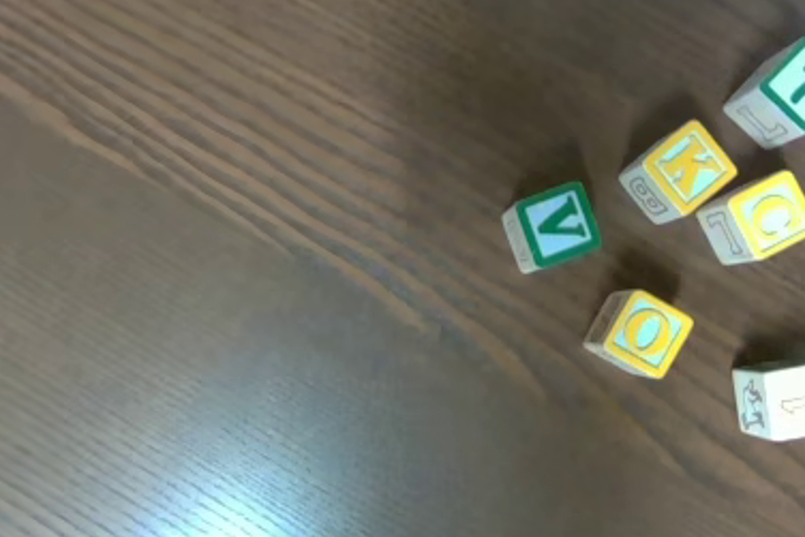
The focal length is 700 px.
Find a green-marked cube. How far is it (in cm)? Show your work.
Location: (549, 221)
Opposite edges: (539, 195), (563, 261)
Size in pixels = √((563 - 539)² + (261 - 195)²) = 70 px
Physical size ≈ 3.0 cm
Distance from the camera = focal length · physical size / size in pixels = 700 · 3.0 / 70 = 30.0 cm
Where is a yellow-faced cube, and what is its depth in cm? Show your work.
Location: (641, 330)
Opposite edges: (599, 311), (677, 353)
Size in pixels = √((677 - 599)² + (353 - 311)²) = 89 px
Physical size ≈ 3.7 cm
Distance from the camera = focal length · physical size / size in pixels = 700 · 3.7 / 89 = 29.1 cm
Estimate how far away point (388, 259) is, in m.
0.329
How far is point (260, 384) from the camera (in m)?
0.333
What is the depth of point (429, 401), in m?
0.331
